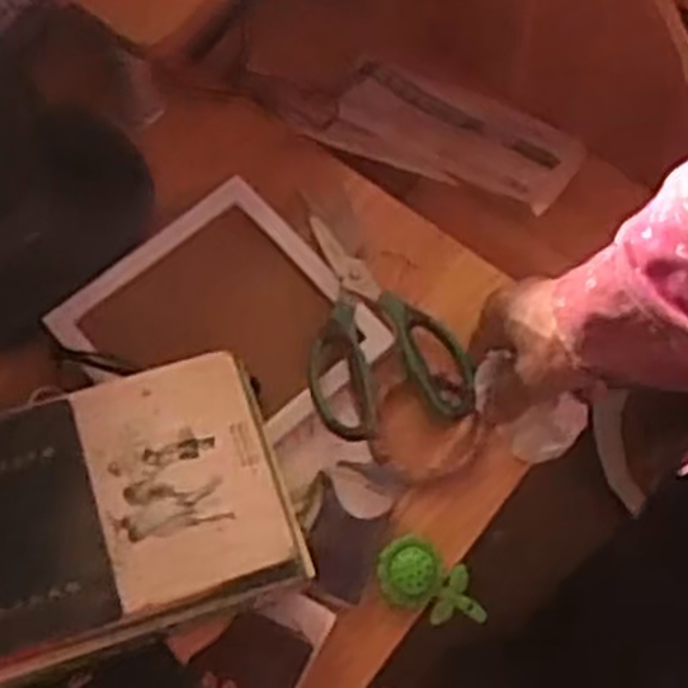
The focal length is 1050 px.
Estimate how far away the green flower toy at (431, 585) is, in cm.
68.6
